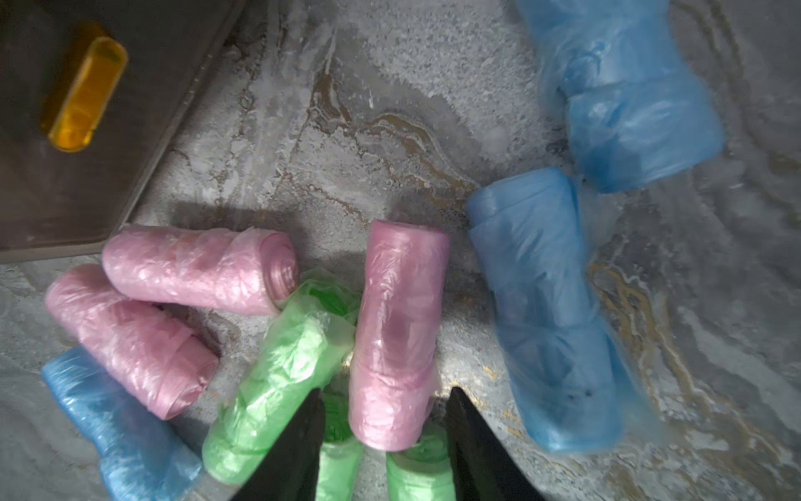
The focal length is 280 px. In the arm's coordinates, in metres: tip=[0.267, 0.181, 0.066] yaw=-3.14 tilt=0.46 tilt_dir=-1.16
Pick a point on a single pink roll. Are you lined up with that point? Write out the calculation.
Single pink roll: at (399, 303)
Spot straight below the gripper: (403, 363)
Offset right in the image ≈ -0.002 m
Offset up in the image ≈ 0.026 m
Image right, in the arm's axes = (cos(yaw), sin(yaw)) = (cos(-3.14), sin(-3.14)) = (-1.000, -0.002)
Image up, in the arm's axes = (-sin(yaw), cos(yaw)) = (0.002, -1.000)
Move = offset right * image right + offset up * image up = -0.002 * (-1.000, -0.002) + 0.026 * (0.002, -1.000) = (0.002, -0.026) m
Target = tip + move = (0.267, 0.181) + (0.002, -0.026) = (0.269, 0.155) m
Length of the move = sqrt(0.002^2 + (-0.026)^2) = 0.026 m
Lined up (within 0.02 m)? 0.026 >= 0.02, so no
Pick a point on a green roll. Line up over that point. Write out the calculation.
Green roll: at (277, 381)
Spot straight below the gripper: (403, 363)
Offset right in the image ≈ -0.061 m
Offset up in the image ≈ -0.013 m
Image right, in the arm's axes = (cos(yaw), sin(yaw)) = (cos(-3.14), sin(-3.14)) = (-1.000, -0.002)
Image up, in the arm's axes = (-sin(yaw), cos(yaw)) = (0.002, -1.000)
Move = offset right * image right + offset up * image up = -0.061 * (-1.000, -0.002) + (-0.013) * (0.002, -1.000) = (0.061, 0.013) m
Target = tip + move = (0.267, 0.181) + (0.061, 0.013) = (0.328, 0.194) m
Length of the move = sqrt(0.061^2 + 0.013^2) = 0.062 m
Lined up already (within 0.02 m)? 0.062 >= 0.02, so no
